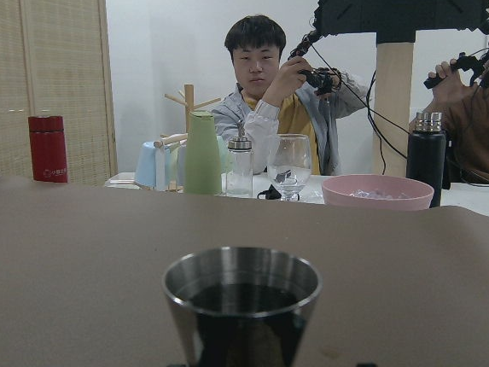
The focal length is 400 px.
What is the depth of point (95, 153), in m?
1.934
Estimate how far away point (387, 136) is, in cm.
110.9
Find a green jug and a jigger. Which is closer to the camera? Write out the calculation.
Green jug: at (202, 160), depth ≈ 70.5 cm
Jigger: at (242, 302), depth ≈ 13.6 cm
Compare the depths: 13.6 < 70.5
Answer: jigger
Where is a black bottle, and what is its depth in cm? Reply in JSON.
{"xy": [427, 138], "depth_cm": 79.3}
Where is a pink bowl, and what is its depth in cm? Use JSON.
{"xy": [335, 183], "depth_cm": 79.8}
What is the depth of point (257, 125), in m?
1.224
